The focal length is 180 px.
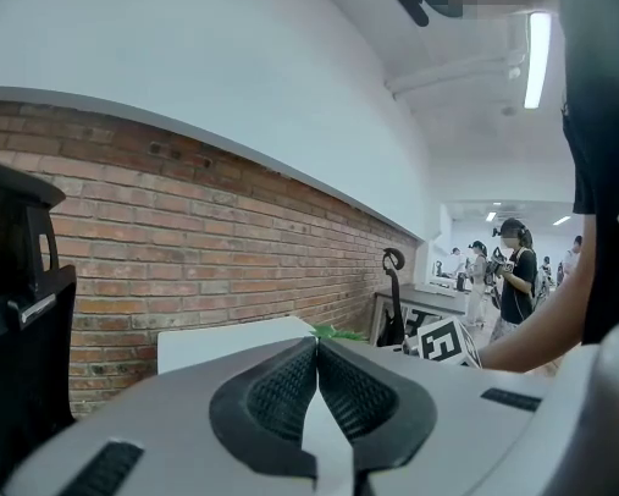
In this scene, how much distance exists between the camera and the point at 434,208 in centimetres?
259.1

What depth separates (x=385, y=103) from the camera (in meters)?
1.383

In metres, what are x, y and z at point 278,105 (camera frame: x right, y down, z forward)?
(-0.131, -0.597, 0.652)

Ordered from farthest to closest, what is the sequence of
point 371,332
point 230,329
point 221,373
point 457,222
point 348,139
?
point 457,222, point 371,332, point 348,139, point 230,329, point 221,373

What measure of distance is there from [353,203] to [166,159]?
1.022 meters

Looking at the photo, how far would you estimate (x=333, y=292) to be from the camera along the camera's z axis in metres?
1.229

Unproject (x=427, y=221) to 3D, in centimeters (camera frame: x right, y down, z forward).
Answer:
(189.3, -41.6, 262.5)

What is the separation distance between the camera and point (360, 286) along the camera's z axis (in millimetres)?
1486

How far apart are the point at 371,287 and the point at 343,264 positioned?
56.1 cm

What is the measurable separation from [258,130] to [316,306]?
0.981 metres

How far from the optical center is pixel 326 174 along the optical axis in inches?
34.98

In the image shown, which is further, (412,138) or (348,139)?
(412,138)

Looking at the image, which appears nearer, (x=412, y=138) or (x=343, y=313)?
(x=343, y=313)

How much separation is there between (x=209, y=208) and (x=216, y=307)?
39.2 cm

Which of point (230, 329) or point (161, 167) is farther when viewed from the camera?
point (230, 329)

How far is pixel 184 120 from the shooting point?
430 millimetres

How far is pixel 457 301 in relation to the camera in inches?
58.56

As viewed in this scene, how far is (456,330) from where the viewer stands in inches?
7.50

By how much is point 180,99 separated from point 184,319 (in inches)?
29.59

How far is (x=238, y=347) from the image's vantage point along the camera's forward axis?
569 millimetres

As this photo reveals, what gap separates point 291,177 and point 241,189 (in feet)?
0.814

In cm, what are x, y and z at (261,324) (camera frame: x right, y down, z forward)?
(-21.5, 34.5, 78.6)

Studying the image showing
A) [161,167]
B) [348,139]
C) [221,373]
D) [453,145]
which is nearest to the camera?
[221,373]
